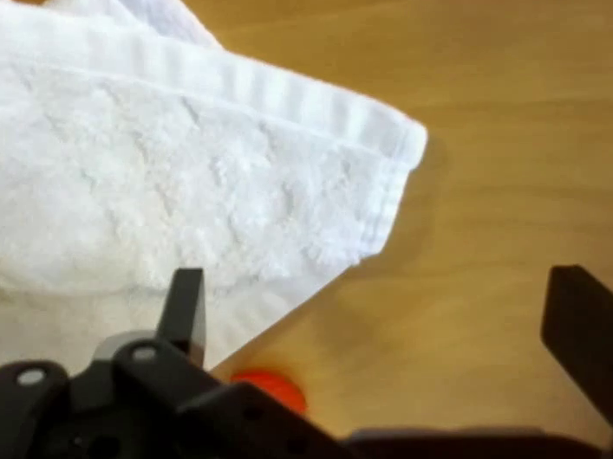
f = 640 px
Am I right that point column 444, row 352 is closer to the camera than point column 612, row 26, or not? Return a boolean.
False
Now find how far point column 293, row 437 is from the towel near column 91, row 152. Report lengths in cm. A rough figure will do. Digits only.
11
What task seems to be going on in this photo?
Handling or folding a towel
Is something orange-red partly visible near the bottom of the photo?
Yes, a rounded orange-red thing is partly visible there.
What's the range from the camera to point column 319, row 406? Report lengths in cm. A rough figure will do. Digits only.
26
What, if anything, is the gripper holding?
The gripper's jaws are open and don't appear to be gripping anything.
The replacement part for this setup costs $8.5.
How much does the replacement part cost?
The replacement part costs $8.5.
